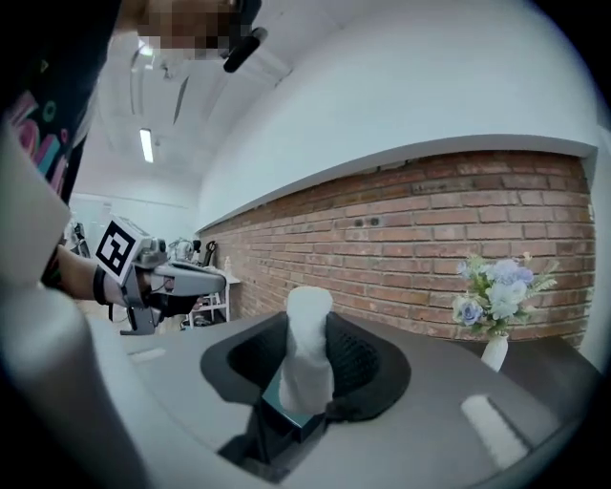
1. I'd like the distance from the camera to pixel x=321, y=106. [cm] Answer in a sentence.
Pixel x=321, y=106 has a depth from the camera of 60.6 centimetres.
2. Nearer to camera: pixel x=207, y=177, or pixel x=242, y=275? Answer in a sentence.
Measured from the camera, the closer of pixel x=207, y=177 and pixel x=242, y=275 is pixel x=242, y=275.
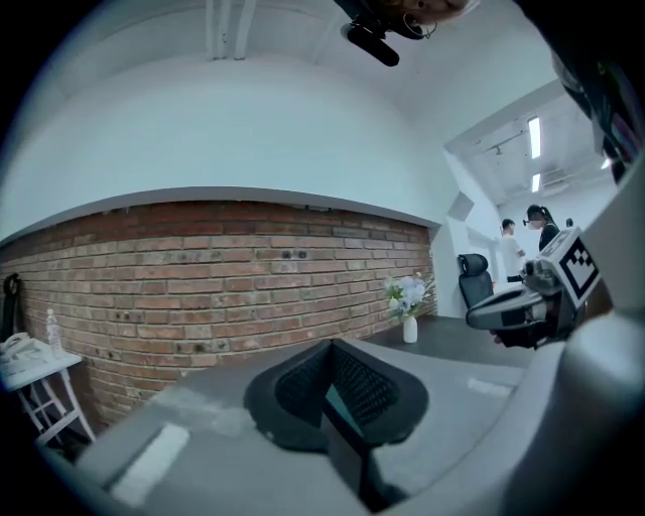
3. I'd like the distance from the camera to pixel x=209, y=222. [cm] Answer in a sentence.
Pixel x=209, y=222 has a depth from the camera of 51.7 centimetres.
4. Nearer to camera: pixel x=432, y=206, or pixel x=288, y=248? Answer in a sentence.
Measured from the camera, the closer of pixel x=432, y=206 and pixel x=288, y=248 is pixel x=288, y=248.
